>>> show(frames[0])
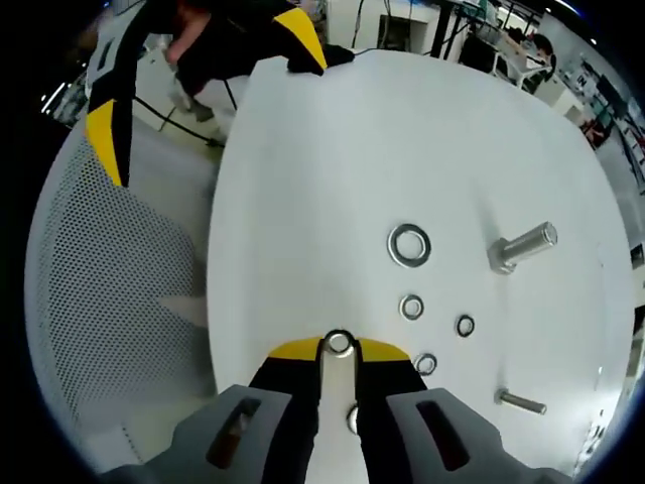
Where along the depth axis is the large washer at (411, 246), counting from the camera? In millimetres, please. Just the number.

150

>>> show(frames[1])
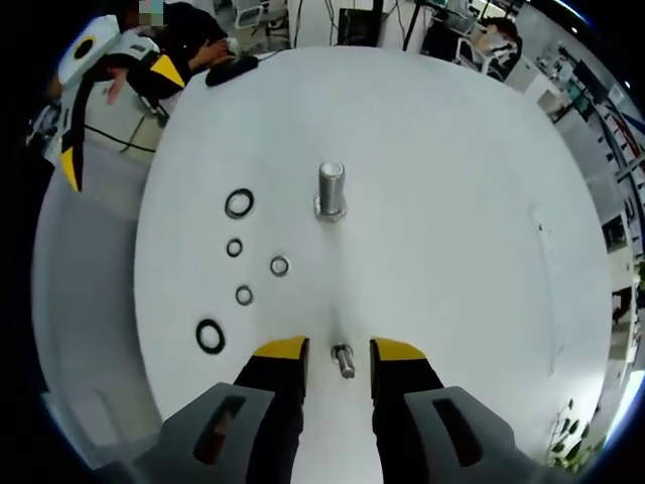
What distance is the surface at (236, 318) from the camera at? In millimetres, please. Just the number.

176

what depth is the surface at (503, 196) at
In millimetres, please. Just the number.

225

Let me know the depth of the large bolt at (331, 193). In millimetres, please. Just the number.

162

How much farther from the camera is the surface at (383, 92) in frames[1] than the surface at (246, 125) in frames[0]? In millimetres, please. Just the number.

68

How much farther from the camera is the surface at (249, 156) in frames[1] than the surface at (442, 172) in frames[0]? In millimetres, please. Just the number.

52

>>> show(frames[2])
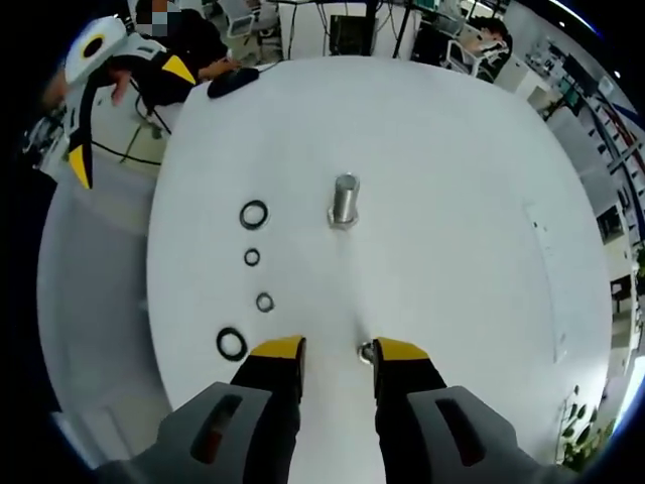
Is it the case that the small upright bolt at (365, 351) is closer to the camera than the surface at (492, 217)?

Yes

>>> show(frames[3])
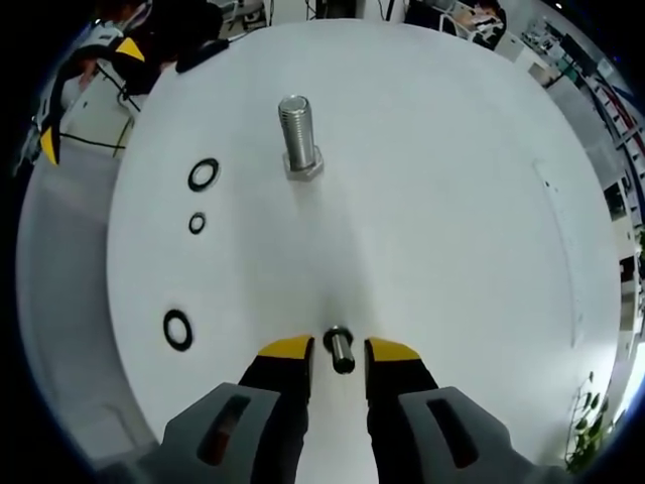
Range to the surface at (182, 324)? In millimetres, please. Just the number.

134

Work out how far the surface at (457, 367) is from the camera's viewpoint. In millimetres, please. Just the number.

131

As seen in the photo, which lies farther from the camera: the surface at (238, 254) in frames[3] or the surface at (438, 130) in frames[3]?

surface at (438, 130) in frames[3]

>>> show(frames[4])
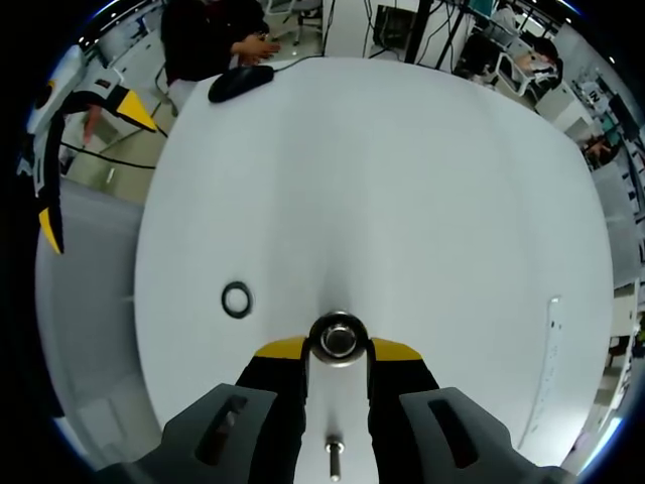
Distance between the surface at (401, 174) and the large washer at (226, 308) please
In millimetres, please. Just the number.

224

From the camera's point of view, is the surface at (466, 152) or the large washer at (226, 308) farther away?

surface at (466, 152)

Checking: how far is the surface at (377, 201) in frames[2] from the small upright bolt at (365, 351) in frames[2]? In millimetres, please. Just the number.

156

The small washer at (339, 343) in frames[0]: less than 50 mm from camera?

No

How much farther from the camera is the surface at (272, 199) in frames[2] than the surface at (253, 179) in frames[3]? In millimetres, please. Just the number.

64

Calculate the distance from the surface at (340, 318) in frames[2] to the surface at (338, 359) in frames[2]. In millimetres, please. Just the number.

40

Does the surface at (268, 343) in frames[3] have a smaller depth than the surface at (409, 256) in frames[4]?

Yes

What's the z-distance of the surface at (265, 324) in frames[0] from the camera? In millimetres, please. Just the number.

137

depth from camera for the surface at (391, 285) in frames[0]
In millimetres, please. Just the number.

142

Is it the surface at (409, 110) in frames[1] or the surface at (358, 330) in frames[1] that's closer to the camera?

surface at (358, 330) in frames[1]

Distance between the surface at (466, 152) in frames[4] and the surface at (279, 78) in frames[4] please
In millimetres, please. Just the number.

297

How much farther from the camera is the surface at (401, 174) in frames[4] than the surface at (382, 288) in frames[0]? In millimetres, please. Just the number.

70

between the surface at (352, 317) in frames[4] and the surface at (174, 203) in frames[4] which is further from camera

surface at (174, 203) in frames[4]

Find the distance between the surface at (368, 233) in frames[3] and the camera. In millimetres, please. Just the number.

153

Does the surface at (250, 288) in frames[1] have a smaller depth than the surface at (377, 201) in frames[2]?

Yes

